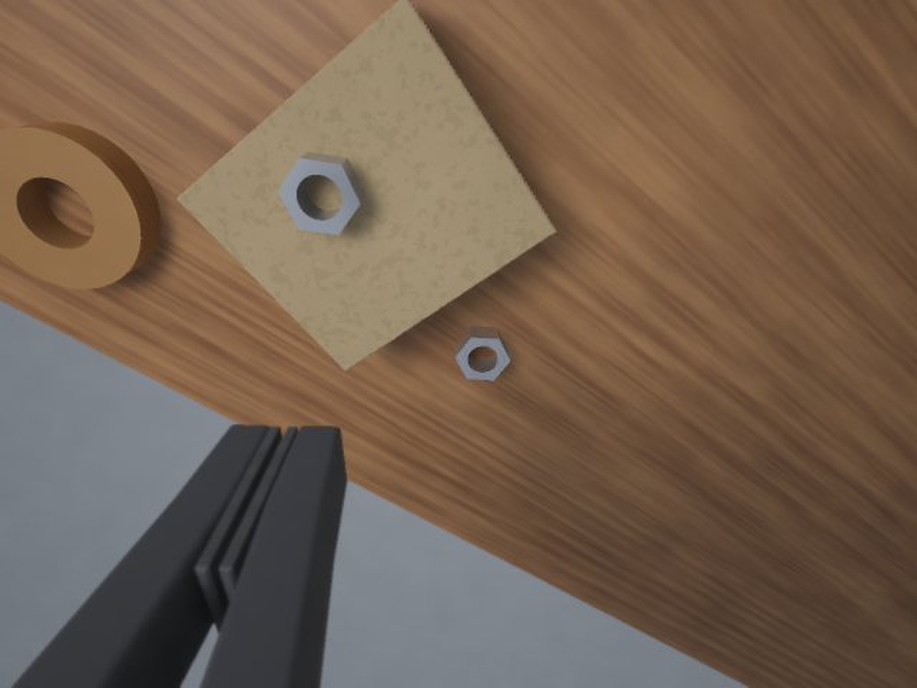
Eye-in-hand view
Tell the distance of the fingers tips to the box at (x=409, y=181). In millimeters, please. No need to be exact. Write numbers in words. One hundred seventeen millimetres
Tell the distance of the fingers tips to the nut at (x=301, y=201). In millimeters, please. No need to be exact. Write numbers in words. One hundred five millimetres
Tell the distance of the fingers tips to the nut at (x=486, y=364). In millimeters, please. No need to be exact. Write numbers in words. One hundred sixty-nine millimetres
Tell the distance of the fingers tips to the roll of tape at (x=101, y=185). In millimeters, please. No need to be exact. Write numbers in words. One hundred seventy-seven millimetres
Tell the distance of the fingers tips to the surface at (x=747, y=611). In millimeters, please. No need to be exact. Write numbers in words. Four hundred thirty millimetres
